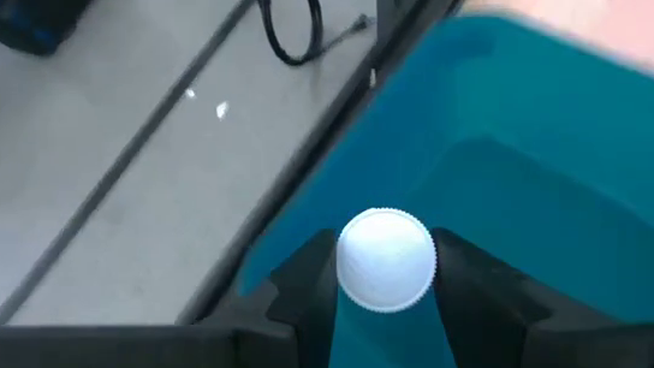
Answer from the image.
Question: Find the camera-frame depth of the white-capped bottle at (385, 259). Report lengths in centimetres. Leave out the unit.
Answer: 10.0

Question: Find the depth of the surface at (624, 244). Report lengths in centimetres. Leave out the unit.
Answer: 14.2

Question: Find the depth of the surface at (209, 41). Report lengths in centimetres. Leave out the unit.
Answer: 147.3

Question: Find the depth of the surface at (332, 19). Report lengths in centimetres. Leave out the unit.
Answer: 129.3

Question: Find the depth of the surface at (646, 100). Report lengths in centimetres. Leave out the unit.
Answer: 10.4

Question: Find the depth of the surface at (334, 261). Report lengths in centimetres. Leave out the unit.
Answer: 9.2

